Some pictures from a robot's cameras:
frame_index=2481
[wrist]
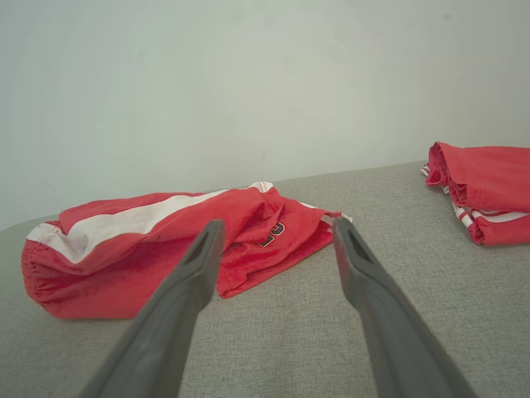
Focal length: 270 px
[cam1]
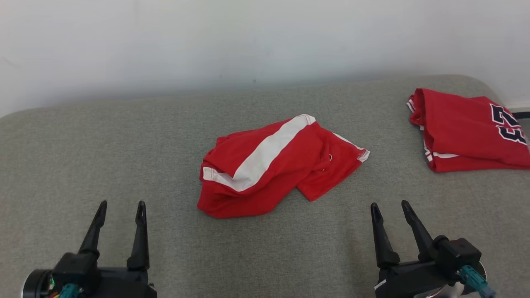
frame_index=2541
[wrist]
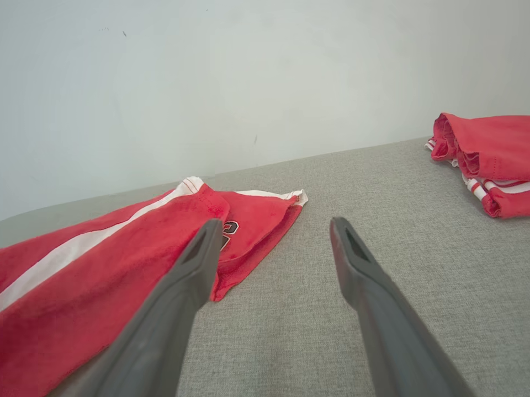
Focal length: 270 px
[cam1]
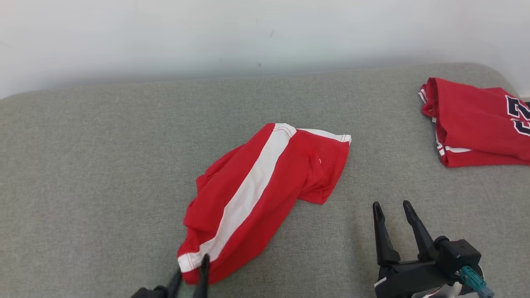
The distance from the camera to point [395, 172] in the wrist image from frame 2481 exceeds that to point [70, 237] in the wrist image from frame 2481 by 16.0 centimeters.
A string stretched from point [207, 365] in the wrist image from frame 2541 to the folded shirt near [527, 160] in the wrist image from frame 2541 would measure 30.9 centimeters.
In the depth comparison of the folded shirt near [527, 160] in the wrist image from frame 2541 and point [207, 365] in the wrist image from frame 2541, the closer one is point [207, 365] in the wrist image from frame 2541.
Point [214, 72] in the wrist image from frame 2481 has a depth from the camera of 56.5 centimeters.
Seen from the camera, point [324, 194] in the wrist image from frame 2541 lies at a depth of 30.5 centimeters.
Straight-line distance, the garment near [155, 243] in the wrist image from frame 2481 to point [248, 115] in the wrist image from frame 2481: 40.4 centimeters.
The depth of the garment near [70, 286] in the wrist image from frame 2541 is 19.4 centimeters.
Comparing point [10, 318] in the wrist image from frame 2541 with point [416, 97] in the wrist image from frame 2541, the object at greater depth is point [416, 97] in the wrist image from frame 2541.
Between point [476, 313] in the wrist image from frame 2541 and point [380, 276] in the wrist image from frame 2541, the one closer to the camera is point [380, 276] in the wrist image from frame 2541.
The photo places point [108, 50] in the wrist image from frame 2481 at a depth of 57.5 centimeters.
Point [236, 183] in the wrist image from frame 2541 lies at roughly 39.7 centimeters from the camera.
